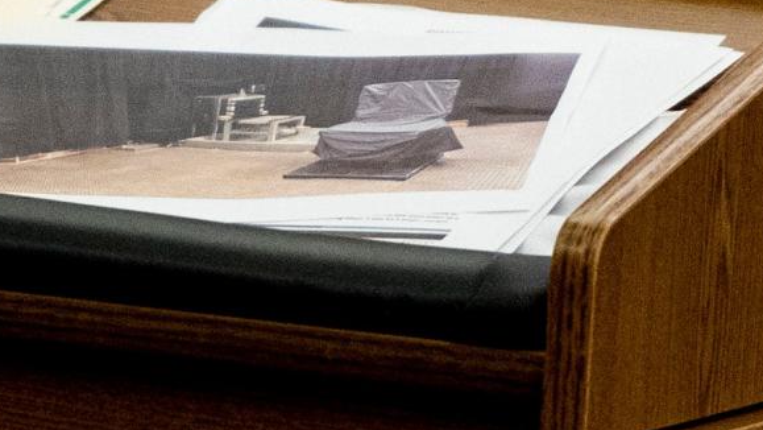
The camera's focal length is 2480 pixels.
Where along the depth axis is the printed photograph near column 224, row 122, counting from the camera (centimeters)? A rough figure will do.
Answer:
The depth is 97 cm.
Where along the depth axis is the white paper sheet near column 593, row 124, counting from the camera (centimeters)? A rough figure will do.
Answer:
The depth is 95 cm.
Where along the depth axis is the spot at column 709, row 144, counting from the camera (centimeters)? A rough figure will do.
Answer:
The depth is 79 cm.
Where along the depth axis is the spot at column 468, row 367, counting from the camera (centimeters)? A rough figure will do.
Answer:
The depth is 84 cm.
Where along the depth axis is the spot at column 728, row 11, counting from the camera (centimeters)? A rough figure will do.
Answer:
The depth is 111 cm.
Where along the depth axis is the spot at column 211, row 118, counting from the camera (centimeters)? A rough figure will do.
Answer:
The depth is 98 cm.
